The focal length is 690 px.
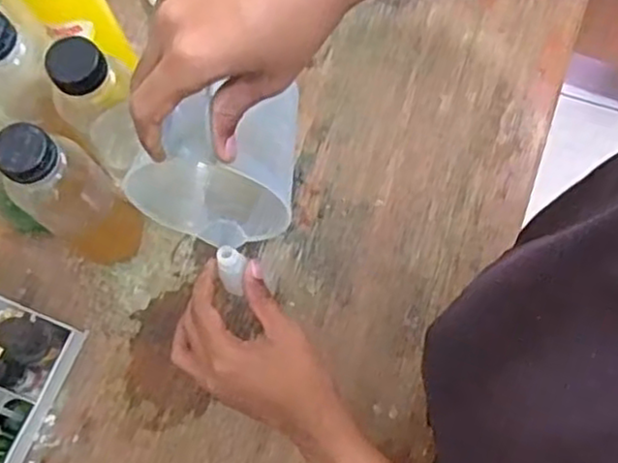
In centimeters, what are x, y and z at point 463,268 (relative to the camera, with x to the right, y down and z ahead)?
(14.5, 3.6, 63.6)

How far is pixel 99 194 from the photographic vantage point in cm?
56.8

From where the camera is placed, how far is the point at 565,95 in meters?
1.46

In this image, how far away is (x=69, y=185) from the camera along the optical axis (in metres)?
0.54

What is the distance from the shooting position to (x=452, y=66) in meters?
0.70

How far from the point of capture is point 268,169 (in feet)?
1.34

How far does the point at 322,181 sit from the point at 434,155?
11.3cm

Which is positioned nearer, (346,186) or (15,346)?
(15,346)

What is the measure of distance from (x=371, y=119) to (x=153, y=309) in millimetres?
278

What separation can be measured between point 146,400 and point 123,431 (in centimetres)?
3.3

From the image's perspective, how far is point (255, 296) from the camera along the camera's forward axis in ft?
1.63

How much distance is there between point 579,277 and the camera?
31.2cm

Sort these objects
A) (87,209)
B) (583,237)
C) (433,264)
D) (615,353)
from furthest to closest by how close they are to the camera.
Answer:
(433,264)
(87,209)
(583,237)
(615,353)

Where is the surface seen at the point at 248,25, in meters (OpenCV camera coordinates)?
(-0.027, -0.092, 0.319)

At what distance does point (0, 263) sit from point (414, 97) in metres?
0.42

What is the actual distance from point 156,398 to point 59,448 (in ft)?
0.30

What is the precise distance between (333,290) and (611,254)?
363 millimetres

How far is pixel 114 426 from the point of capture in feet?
2.01

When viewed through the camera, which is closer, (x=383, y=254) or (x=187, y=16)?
(x=187, y=16)

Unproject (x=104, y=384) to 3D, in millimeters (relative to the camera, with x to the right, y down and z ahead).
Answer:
(-183, 138, 622)

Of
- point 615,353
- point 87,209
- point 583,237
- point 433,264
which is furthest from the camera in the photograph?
point 433,264

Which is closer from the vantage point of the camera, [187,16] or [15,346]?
[187,16]

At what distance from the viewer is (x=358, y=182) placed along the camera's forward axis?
26.39 inches
